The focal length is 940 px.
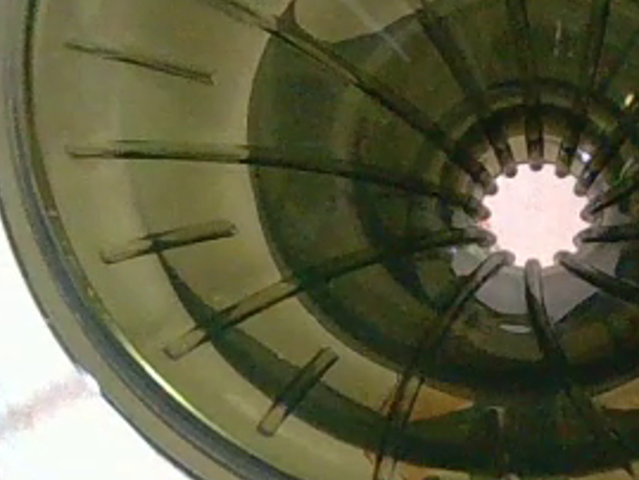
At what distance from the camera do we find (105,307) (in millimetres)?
97

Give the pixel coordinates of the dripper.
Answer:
[540, 174]

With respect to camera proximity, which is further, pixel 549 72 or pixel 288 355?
pixel 549 72

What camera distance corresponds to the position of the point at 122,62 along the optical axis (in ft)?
0.365

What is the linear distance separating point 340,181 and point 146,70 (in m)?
0.036

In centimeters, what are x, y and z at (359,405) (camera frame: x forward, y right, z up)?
(11.5, 0.5, -2.0)

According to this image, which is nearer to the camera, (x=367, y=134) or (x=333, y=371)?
(x=333, y=371)

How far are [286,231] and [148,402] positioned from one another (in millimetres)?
46

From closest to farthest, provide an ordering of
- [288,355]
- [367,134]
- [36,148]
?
[36,148], [288,355], [367,134]

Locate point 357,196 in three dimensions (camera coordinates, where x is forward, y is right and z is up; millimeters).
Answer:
(141, 6, 6)

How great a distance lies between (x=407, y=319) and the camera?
0.138 meters

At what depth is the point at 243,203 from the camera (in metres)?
0.125

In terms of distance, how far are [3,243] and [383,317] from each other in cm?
26.5

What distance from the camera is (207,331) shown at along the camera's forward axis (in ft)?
0.363

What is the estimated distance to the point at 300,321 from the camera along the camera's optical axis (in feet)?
0.413

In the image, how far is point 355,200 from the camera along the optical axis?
0.141m

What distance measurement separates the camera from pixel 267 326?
12.1 centimetres

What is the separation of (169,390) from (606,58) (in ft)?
0.303
